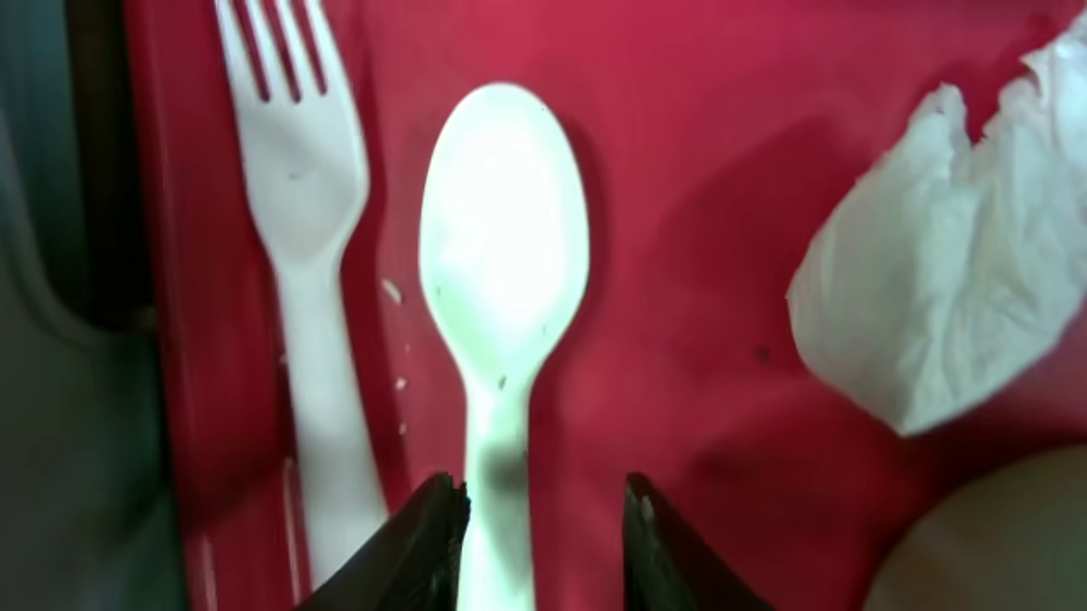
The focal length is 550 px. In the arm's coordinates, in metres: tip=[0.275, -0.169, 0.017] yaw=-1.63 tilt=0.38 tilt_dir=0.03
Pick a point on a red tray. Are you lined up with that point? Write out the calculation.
Red tray: at (714, 102)
Where the gripper would land: (544, 453)
Error right in the image ≈ 0.034 m
Error up in the image ≈ 0.074 m
Image right, in the arm's axes = (cos(yaw), sin(yaw)) = (cos(-1.63), sin(-1.63)) = (-0.059, -0.998)
Image up, in the arm's axes = (-sin(yaw), cos(yaw)) = (0.998, -0.059)
Move = error right × image right + error up × image up = 0.034 × (-0.059, -0.998) + 0.074 × (0.998, -0.059) = (0.072, -0.038) m
New position = tip + move = (0.275, -0.169) + (0.072, -0.038) = (0.347, -0.207) m
Distance to move = √(0.072² + (-0.038)²) = 0.081 m
Lined up (within 0.02 m)? 0.081 ≥ 0.02, so no
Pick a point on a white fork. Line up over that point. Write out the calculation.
White fork: at (306, 187)
Where the gripper would land: (544, 453)
Error right in the image ≈ -0.048 m
Error up in the image ≈ 0.056 m
Image right, in the arm's axes = (cos(yaw), sin(yaw)) = (cos(-1.63), sin(-1.63)) = (-0.059, -0.998)
Image up, in the arm's axes = (-sin(yaw), cos(yaw)) = (0.998, -0.059)
Move = error right × image right + error up × image up = -0.048 × (-0.059, -0.998) + 0.056 × (0.998, -0.059) = (0.059, 0.045) m
New position = tip + move = (0.275, -0.169) + (0.059, 0.045) = (0.334, -0.124) m
Distance to move = √(0.059² + 0.045²) = 0.074 m
Lined up to begin with (within 0.02 m)? 0.074 ≥ 0.02, so no
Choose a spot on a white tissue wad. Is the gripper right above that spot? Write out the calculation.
White tissue wad: at (934, 291)
Where the gripper would land: (544, 453)
Error right in the image ≈ 0.059 m
Error up in the image ≈ 0.038 m
Image right, in the arm's axes = (cos(yaw), sin(yaw)) = (cos(-1.63), sin(-1.63)) = (-0.059, -0.998)
Image up, in the arm's axes = (-sin(yaw), cos(yaw)) = (0.998, -0.059)
Move = error right × image right + error up × image up = 0.059 × (-0.059, -0.998) + 0.038 × (0.998, -0.059) = (0.034, -0.061) m
New position = tip + move = (0.275, -0.169) + (0.034, -0.061) = (0.309, -0.230) m
Distance to move = √(0.034² + (-0.061)²) = 0.070 m
Lined up (within 0.02 m)? 0.070 ≥ 0.02, so no
